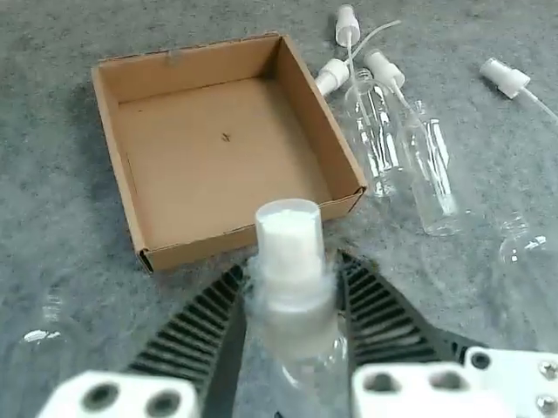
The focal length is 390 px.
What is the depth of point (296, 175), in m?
0.305
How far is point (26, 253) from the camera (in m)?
0.253
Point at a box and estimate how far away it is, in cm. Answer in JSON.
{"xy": [219, 148], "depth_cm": 30.8}
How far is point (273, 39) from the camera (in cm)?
31.9
